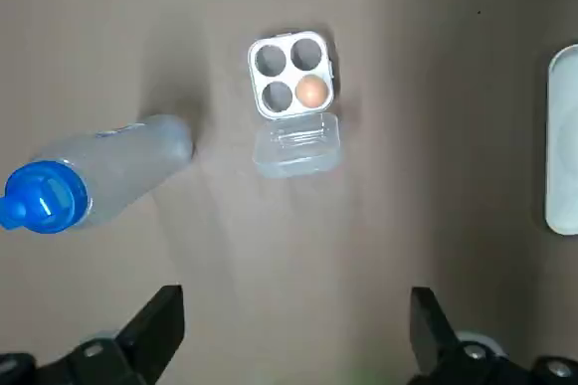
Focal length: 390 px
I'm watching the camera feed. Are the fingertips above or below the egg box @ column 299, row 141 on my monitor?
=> In the photo, the fingertips are below the egg box @ column 299, row 141.
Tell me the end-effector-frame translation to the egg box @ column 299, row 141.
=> Go 2 centimetres to the left, 4 centimetres up and 36 centimetres forward.
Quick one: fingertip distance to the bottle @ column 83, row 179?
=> Around 27 centimetres to the bottle @ column 83, row 179.
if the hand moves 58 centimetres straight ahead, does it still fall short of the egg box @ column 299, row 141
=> No
